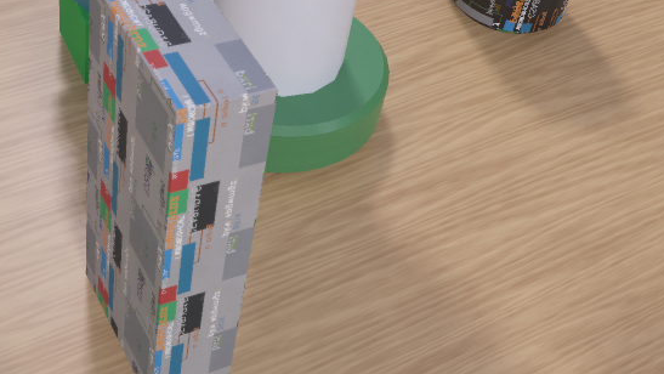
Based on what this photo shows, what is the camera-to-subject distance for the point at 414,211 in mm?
615

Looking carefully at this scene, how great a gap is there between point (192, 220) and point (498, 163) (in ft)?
0.917

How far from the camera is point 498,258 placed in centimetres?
60.1

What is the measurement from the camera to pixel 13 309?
52.3 cm

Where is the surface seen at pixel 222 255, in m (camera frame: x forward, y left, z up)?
(0.445, 0.044, -0.027)

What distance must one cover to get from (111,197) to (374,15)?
1.038 ft

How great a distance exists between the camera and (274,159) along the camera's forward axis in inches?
23.85

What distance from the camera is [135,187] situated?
43.8 cm

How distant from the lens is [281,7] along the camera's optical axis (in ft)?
1.871

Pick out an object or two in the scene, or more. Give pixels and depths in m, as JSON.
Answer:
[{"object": "box", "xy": [171, 173], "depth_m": 0.395}]

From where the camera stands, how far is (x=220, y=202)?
0.421 m

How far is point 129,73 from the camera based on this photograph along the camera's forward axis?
0.410 meters

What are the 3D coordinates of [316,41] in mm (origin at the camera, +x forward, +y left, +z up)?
(591, 8, 77)
